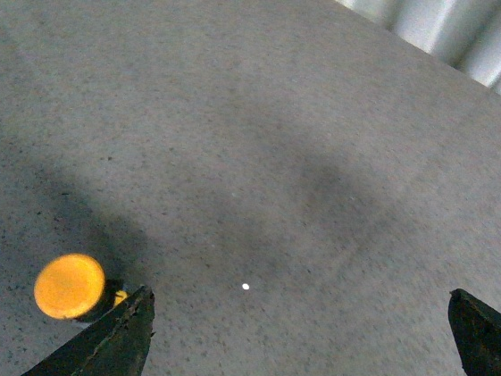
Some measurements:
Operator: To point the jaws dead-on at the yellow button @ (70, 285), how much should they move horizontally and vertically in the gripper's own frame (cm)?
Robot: 12.5cm to the left; 6.6cm down
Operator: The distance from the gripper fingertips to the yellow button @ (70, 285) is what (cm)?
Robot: 16.3cm
